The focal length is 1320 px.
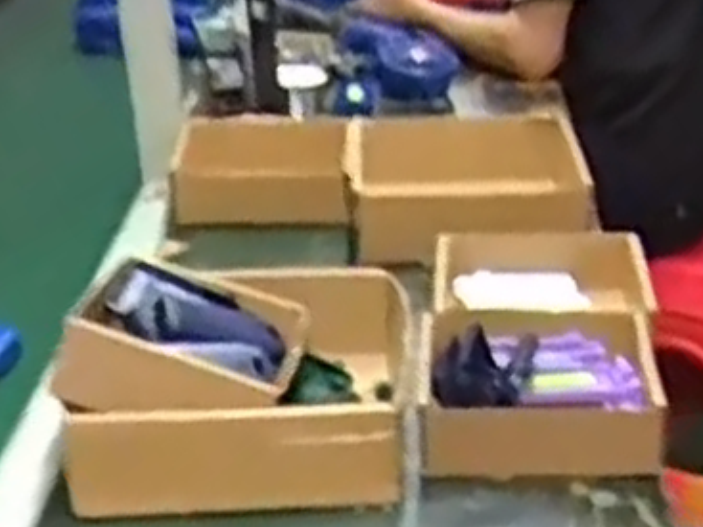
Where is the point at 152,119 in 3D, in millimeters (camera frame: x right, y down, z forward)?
(-188, -137, 1327)

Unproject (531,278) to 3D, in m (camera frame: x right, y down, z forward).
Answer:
(0.146, 0.012, 1.074)

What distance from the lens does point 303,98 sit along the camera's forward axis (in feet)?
4.865

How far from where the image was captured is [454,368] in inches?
34.06

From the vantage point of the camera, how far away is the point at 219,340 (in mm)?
903

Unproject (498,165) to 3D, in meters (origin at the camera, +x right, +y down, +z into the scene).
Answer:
(0.143, -0.095, 1.289)

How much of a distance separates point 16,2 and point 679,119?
0.923 m

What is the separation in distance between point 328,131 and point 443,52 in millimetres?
408

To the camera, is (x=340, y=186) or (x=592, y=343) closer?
(x=592, y=343)

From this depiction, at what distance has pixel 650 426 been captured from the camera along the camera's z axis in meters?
0.833

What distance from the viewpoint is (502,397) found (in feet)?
2.815

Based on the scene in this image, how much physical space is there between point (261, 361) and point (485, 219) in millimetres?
288

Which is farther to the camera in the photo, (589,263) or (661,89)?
(661,89)

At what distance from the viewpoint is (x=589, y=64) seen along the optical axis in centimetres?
161.7

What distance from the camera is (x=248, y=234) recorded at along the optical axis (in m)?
1.245

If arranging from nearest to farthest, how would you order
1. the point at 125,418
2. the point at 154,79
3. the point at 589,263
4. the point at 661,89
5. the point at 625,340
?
the point at 125,418
the point at 625,340
the point at 589,263
the point at 154,79
the point at 661,89

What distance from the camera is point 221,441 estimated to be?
0.831m

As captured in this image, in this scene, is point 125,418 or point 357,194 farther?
point 357,194

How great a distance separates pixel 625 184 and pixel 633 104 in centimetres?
11.2

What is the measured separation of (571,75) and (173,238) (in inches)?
25.14

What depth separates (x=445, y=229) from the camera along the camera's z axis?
1113 mm

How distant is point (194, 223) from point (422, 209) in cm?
24.2

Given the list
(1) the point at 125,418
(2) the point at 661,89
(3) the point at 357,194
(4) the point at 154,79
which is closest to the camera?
(1) the point at 125,418
